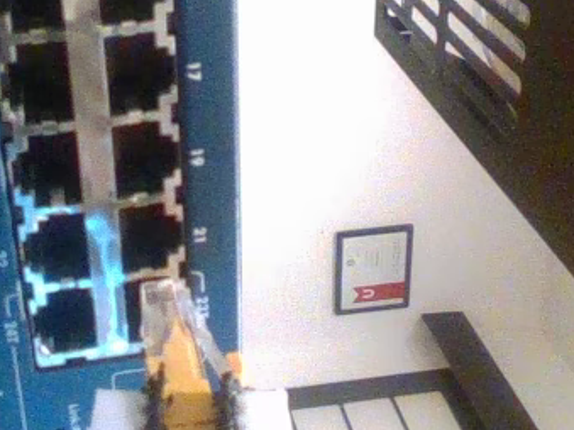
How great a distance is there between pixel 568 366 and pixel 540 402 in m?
0.291

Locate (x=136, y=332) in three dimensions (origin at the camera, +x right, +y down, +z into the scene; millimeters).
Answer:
(-24, 19, 166)

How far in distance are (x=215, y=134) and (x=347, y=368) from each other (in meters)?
5.121

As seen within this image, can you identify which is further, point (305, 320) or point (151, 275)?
point (305, 320)

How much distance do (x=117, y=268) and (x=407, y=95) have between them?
4180 millimetres

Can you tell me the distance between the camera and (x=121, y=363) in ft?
0.549

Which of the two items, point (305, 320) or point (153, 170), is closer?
point (153, 170)

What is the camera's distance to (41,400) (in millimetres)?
167

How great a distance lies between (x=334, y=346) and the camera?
5089mm

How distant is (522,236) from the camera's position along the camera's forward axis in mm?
4884

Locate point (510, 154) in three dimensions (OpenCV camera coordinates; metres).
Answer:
(0.090, -0.025, 0.429)

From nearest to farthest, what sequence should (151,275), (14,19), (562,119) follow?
1. (14,19)
2. (151,275)
3. (562,119)

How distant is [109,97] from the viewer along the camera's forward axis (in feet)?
0.473

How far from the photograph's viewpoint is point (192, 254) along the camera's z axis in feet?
0.523

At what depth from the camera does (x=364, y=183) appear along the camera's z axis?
4.508 meters

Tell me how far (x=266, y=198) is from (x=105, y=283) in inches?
168.75

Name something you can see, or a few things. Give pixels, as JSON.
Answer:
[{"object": "yellow-orange cable", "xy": [185, 422]}]

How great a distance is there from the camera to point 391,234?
475.6 cm
